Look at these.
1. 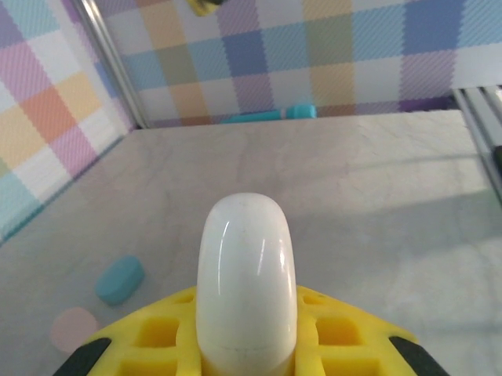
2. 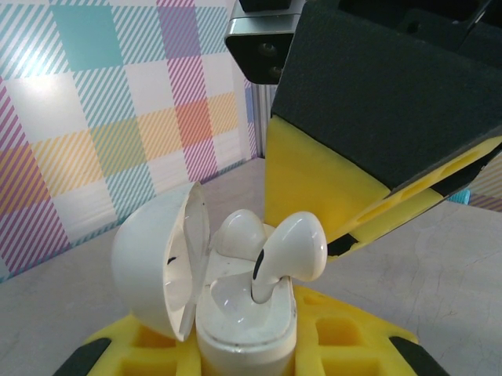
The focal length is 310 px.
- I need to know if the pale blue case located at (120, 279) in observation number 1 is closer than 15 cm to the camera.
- No.
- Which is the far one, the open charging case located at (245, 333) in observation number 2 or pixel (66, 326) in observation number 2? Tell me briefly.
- Pixel (66, 326) in observation number 2 is farther.
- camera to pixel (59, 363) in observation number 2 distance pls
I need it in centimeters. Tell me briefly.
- 30.5 cm, roughly.
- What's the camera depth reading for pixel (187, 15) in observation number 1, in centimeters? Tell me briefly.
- Estimated at 64.7 cm.
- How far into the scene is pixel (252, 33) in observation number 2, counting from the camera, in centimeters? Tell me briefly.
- It's about 14.3 cm away.
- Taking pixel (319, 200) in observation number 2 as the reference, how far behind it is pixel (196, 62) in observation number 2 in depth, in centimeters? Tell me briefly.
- 55.6 cm, approximately.
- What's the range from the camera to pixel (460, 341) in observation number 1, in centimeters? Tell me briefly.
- Around 24.8 cm.
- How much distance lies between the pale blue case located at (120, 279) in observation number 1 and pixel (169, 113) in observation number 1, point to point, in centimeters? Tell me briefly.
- ~56.1 cm
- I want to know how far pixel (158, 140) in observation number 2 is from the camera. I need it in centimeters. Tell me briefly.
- 60.5 cm.
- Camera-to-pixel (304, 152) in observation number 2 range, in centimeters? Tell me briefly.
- The depth is 7.5 cm.
